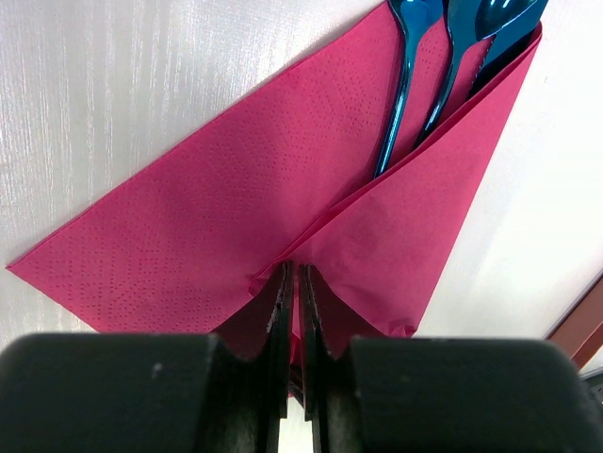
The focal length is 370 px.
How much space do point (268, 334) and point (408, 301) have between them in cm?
11.3

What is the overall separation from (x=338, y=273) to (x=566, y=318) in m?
0.268

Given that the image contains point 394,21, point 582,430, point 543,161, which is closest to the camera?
point 582,430

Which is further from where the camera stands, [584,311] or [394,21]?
[584,311]

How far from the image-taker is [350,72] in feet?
0.395

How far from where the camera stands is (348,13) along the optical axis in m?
0.113

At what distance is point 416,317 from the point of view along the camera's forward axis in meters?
0.185

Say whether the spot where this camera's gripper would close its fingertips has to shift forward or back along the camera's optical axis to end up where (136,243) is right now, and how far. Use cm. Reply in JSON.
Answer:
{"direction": "back", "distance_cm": 2.9}

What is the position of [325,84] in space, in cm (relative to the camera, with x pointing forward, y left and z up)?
(11.9, -0.7, 4.7)

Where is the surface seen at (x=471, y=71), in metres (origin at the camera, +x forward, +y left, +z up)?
(0.136, -0.063, 0.058)

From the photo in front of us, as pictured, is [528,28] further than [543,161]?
No

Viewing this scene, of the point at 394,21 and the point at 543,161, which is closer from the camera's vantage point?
the point at 394,21

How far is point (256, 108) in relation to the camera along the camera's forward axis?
0.377ft

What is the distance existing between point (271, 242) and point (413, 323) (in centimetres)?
9.2

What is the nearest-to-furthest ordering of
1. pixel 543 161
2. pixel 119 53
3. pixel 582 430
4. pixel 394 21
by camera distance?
pixel 582 430, pixel 119 53, pixel 394 21, pixel 543 161

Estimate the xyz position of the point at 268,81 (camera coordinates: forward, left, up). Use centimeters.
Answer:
(11.3, 1.0, 4.5)

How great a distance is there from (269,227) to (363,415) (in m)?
0.109

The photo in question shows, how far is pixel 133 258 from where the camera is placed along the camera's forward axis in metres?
0.122

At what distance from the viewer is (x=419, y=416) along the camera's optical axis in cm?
3.0

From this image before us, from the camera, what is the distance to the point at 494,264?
22.0 cm

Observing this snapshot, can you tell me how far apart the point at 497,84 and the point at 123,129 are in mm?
131

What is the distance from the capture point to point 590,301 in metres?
0.303

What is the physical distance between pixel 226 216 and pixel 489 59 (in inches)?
4.38

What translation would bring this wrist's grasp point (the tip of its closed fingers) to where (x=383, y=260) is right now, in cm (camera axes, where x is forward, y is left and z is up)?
(0.9, -3.8, 0.4)

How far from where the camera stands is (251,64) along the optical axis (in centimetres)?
10.8

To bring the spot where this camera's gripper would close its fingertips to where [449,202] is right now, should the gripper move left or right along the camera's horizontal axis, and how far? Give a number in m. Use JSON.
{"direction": "right", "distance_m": 0.066}

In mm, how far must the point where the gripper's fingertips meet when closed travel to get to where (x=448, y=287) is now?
106
